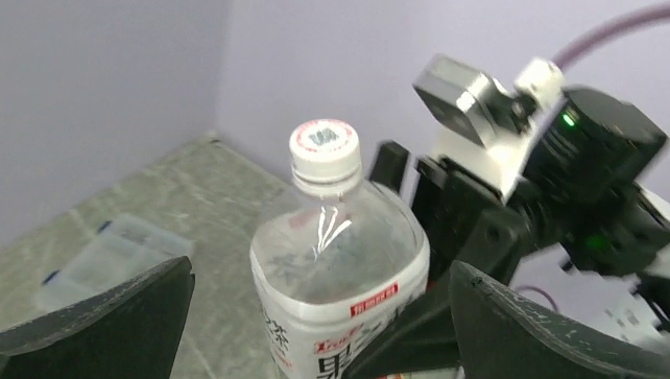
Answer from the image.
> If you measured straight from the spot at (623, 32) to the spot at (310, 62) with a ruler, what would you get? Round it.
51 centimetres
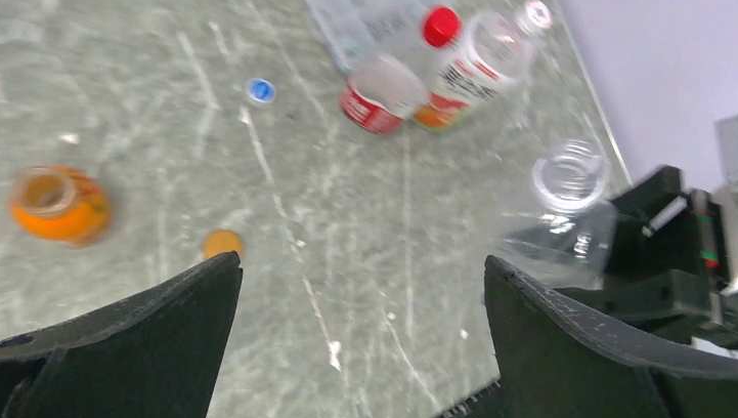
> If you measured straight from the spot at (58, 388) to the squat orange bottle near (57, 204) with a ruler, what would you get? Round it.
35 centimetres
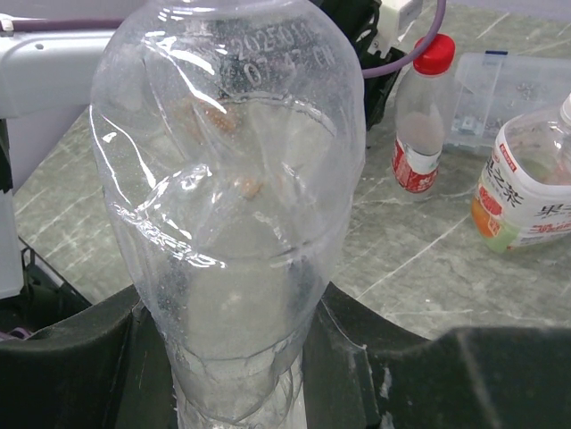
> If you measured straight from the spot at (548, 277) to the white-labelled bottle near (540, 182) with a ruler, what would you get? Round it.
18 centimetres
